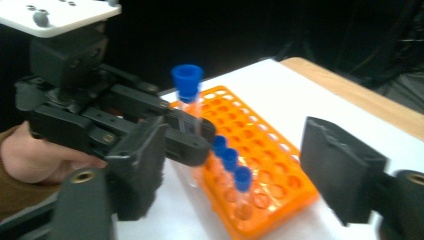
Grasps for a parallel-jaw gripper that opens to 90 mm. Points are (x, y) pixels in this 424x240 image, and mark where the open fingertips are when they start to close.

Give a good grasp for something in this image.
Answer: [[220, 192], [263, 195]]

